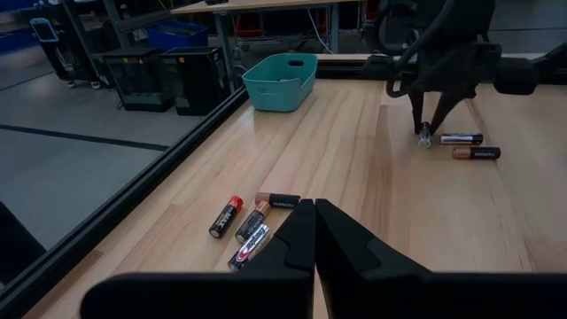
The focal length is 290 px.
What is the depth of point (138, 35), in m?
3.350
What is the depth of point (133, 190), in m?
0.331
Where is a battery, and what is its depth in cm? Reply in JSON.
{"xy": [231, 209], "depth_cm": 29.3}
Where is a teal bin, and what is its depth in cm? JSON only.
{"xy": [270, 94], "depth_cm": 47.5}
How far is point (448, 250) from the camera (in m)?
0.244
